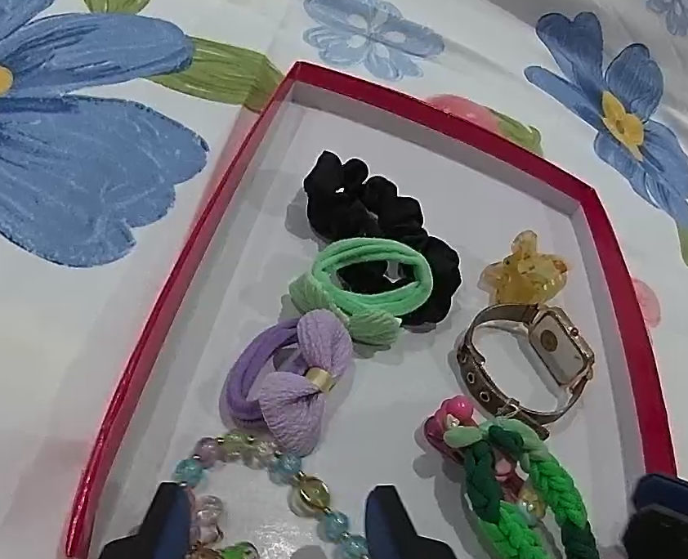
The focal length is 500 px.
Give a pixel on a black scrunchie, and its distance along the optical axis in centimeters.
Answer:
(366, 209), 22.3 centimeters

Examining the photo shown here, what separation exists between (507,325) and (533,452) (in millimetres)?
82

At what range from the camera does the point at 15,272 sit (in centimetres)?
14.7

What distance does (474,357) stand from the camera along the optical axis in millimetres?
199

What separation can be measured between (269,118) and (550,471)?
0.21 metres

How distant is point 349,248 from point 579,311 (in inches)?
6.00

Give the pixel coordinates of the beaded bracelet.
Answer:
(275, 534)

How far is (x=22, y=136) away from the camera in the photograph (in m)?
0.19

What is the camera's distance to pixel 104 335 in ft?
0.49

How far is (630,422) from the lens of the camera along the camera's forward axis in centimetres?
21.0

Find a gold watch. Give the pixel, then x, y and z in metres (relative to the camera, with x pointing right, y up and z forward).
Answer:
(532,355), at (0.090, -0.033, 0.226)

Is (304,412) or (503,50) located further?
(503,50)

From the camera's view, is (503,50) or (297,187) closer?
(297,187)

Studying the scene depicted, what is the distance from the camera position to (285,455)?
148 mm

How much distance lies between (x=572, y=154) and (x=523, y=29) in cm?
18.4

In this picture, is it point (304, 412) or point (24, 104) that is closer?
point (304, 412)

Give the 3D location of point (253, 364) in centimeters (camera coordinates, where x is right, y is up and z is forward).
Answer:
(-3.0, -2.8, 16.2)

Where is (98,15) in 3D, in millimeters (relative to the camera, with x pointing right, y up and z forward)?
(-145, 176, 261)

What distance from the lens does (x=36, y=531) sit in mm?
103

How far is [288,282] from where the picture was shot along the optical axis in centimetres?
20.0

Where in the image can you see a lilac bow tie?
(291, 380)

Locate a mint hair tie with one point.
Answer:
[366,283]
